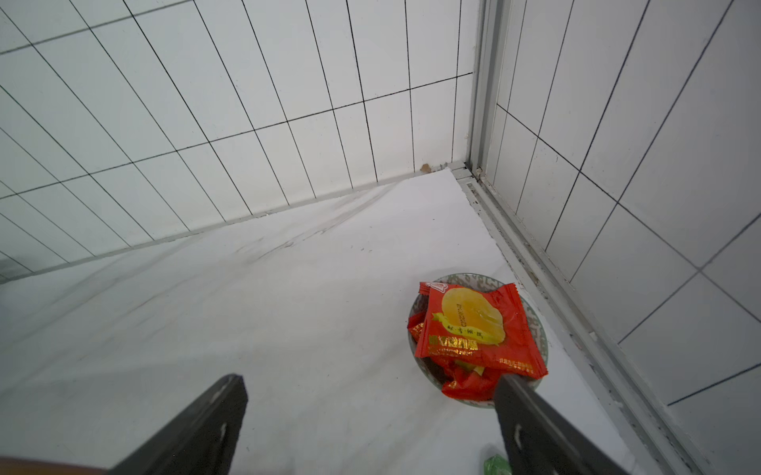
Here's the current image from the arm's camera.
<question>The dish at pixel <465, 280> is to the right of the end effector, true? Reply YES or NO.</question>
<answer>YES.</answer>
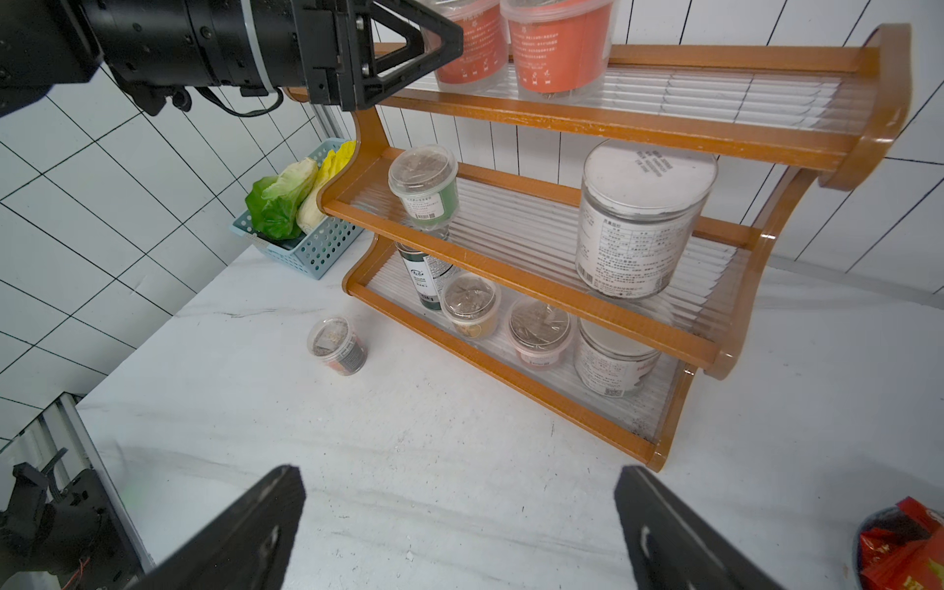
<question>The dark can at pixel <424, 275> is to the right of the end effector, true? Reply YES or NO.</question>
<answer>NO.</answer>
